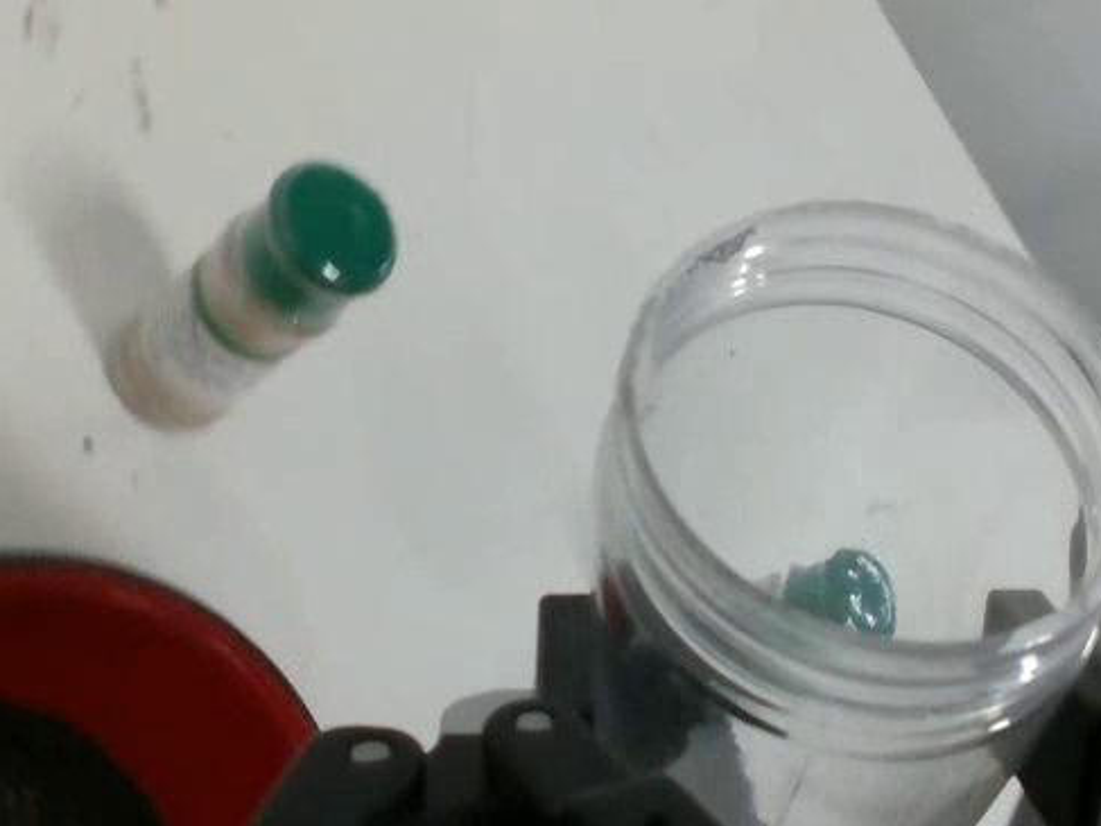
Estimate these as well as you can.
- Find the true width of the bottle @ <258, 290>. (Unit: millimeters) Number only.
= 35
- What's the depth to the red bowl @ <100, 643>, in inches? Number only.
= 13.5
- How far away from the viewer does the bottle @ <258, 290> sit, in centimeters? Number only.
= 35.5
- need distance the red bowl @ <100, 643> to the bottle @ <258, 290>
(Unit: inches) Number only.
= 3.9
